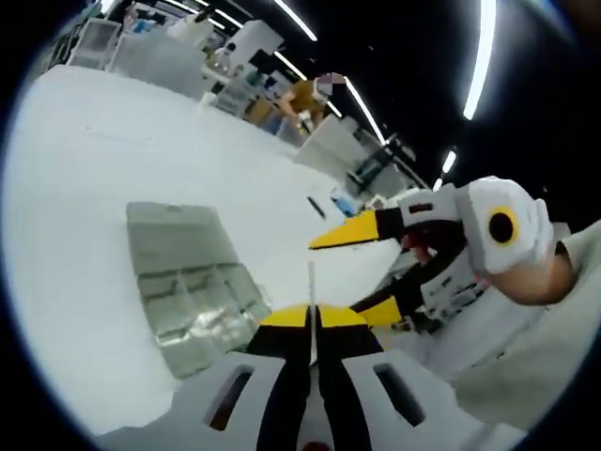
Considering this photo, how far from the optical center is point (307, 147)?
1178mm

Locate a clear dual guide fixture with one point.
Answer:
(192, 287)

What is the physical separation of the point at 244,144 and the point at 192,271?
72.5cm

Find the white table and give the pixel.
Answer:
[93, 188]

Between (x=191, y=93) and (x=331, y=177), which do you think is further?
(x=331, y=177)

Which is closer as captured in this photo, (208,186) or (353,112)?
(208,186)

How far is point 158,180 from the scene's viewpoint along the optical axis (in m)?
0.31

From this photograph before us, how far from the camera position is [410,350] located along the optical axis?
22.4 cm

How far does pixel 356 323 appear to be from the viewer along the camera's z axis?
81mm

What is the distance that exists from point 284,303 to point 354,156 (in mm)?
1522

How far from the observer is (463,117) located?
95.84 inches

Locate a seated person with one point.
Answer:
[300, 99]

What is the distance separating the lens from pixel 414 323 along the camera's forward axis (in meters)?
2.17

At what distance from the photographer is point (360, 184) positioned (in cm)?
211.8

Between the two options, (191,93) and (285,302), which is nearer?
(285,302)

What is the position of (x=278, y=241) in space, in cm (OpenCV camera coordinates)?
(-7.4, 5.2, 47.2)

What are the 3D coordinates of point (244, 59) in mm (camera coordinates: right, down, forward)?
(-1224, -3013, 2731)

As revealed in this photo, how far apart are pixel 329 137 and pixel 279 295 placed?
1.12 metres

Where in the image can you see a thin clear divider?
(311,281)

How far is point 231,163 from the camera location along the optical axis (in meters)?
0.59

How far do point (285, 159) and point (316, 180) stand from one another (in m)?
0.24
